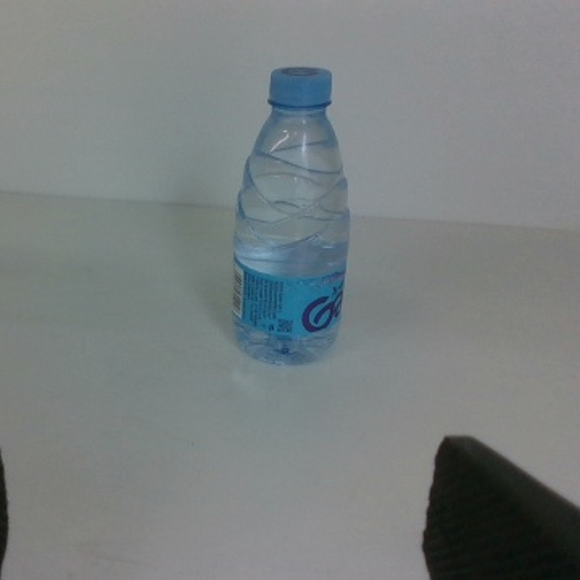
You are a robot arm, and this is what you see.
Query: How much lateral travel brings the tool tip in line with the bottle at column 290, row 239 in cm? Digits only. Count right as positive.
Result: +5.0
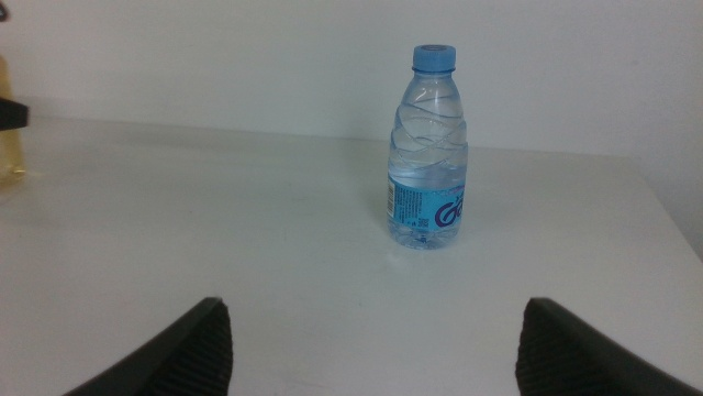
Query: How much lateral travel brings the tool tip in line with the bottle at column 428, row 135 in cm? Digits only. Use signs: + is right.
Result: +5.1
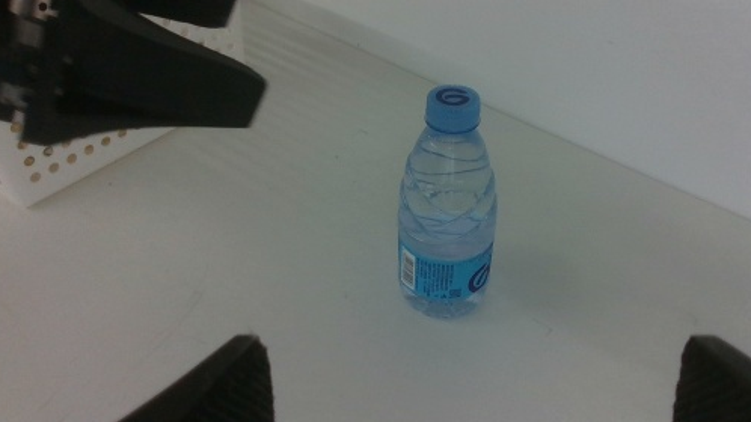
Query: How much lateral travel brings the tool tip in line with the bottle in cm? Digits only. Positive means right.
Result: -0.5
